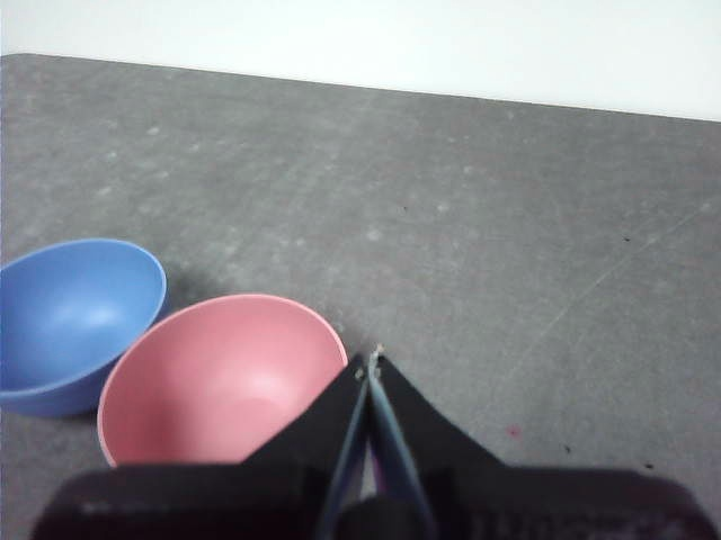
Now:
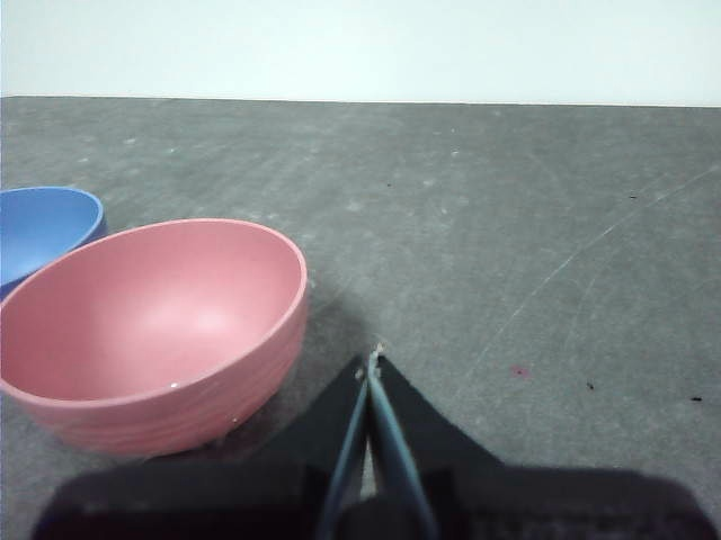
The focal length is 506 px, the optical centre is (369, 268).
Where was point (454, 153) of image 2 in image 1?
[467, 169]
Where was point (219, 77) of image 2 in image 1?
[234, 51]
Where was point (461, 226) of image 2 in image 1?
[470, 266]
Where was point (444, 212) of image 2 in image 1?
[456, 246]
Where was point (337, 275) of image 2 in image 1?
[362, 318]
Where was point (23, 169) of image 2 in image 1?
[54, 164]
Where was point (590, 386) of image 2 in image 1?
[568, 450]
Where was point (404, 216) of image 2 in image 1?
[420, 250]
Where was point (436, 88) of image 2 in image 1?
[452, 80]
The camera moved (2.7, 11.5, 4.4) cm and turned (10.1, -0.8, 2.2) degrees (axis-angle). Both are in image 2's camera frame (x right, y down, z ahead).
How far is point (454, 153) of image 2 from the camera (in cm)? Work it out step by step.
Same point in image 1: (467, 169)
Lens distortion: small
Without the rotation = (467, 169) rotated by (-10.1, 0.8, -2.2) degrees = (470, 256)
Shift in y = 256 - 153 = 103 px
Pixels from centre = 256 - 268 = -12 px
Depth = (focal length * move down - pixels from centre * move ahead) / shift = (506 * 11.5 - (-12) * 4.4) / 103 = (5819 - (-52.8)) / 103 = 5871.8 / 103 = 57.0 cm
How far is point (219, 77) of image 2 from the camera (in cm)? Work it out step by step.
Same point in image 1: (234, 51)
Lens distortion: small
Without the rotation = (234, 51) rotated by (-10.1, 0.8, -2.2) degrees = (243, 155)
Shift in y = 155 - 77 = 78 px
Pixels from centre = 155 - 268 = -113 px
Depth = (focal length * move down - pixels from centre * move ahead) / shift = (506 * 11.5 - (-113) * 4.4) / 78 = (5819 - (-497.2)) / 78 = 6316.2 / 78 = 81.0 cm
